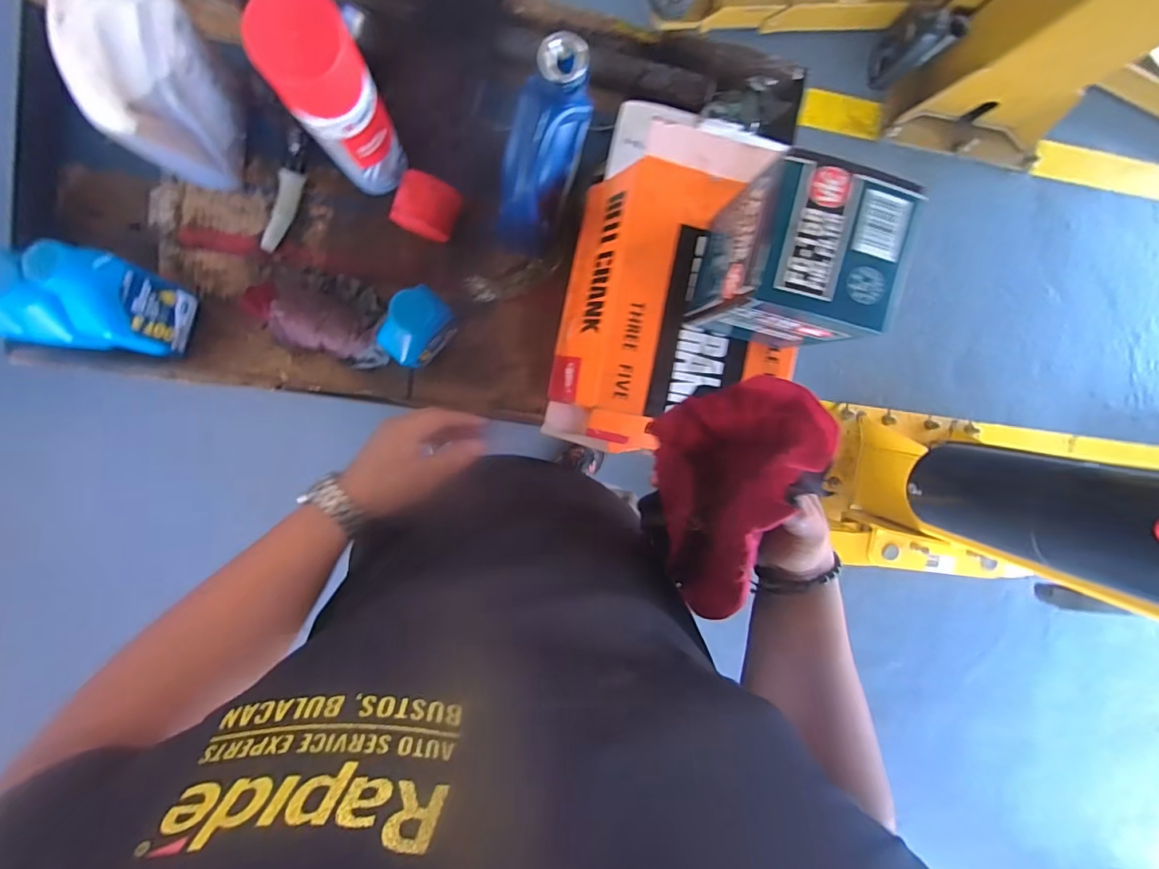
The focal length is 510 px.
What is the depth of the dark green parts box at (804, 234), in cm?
40.8
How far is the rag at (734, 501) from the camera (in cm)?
34.8
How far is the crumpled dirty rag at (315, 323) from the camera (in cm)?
56.6
